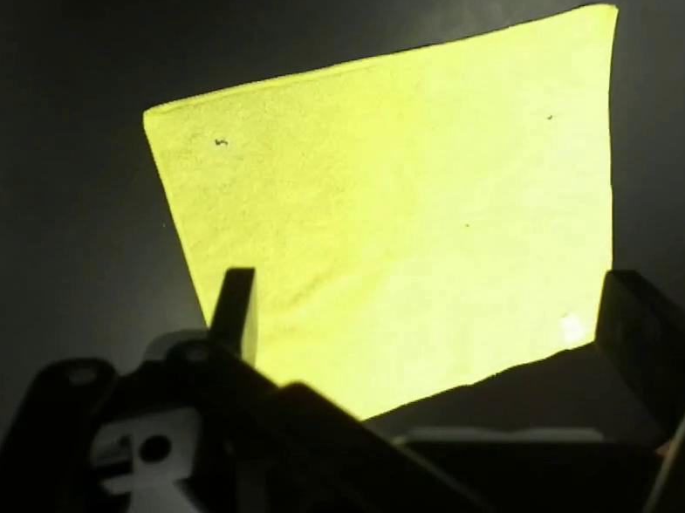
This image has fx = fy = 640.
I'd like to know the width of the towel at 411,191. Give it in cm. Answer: 36.2 cm
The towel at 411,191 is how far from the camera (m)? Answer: 0.498 m
